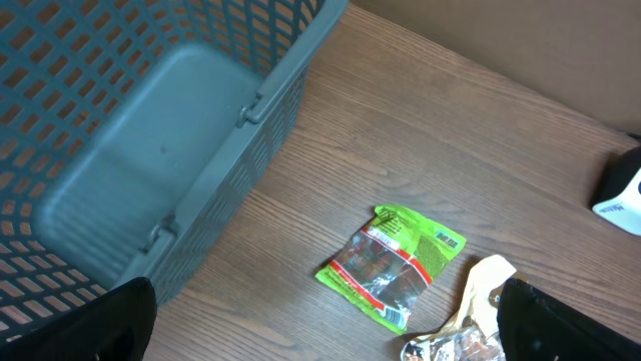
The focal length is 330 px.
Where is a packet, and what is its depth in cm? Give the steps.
Pixel: (397, 254)
Edge pixels: (357, 306), (421, 215)
Apparent size = sqrt((421 - 357)**2 + (306 - 215)**2) = 111 px
Actual size ~ 15.8 cm
Depth = focal length * actual size / apparent size = 330 * 15.8 / 111 = 47.0 cm
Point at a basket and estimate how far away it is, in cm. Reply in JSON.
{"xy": [152, 91], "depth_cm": 50.8}
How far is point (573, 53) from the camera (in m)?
0.476
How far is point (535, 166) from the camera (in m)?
0.527
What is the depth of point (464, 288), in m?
0.478
